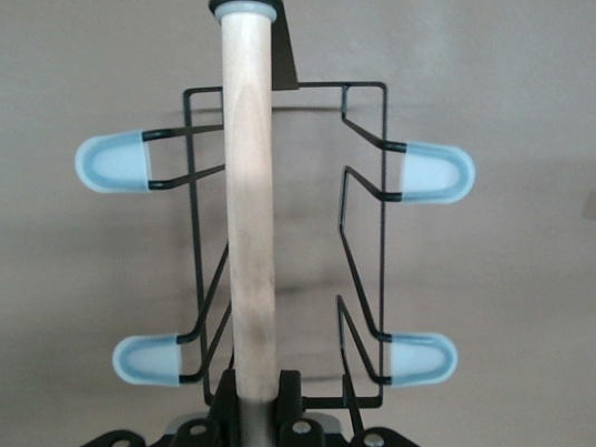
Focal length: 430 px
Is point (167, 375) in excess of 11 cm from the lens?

yes

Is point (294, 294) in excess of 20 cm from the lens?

yes

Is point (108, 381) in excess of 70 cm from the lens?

no

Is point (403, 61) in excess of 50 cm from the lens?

no

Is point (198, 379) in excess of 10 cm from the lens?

yes

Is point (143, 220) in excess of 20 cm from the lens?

yes

